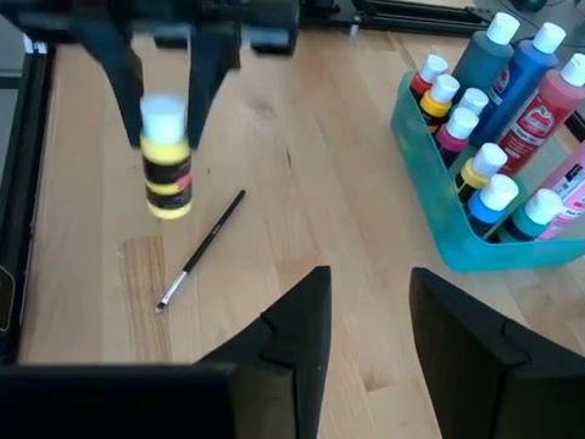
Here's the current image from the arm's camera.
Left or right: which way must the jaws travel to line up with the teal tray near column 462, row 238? right
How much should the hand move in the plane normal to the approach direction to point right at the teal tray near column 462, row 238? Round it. right 11 centimeters, down 10 centimeters
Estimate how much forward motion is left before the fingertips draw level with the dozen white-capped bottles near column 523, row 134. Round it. 37 centimeters
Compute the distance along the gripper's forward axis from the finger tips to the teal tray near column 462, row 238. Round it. 25 centimeters
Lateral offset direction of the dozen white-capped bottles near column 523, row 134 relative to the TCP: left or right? right
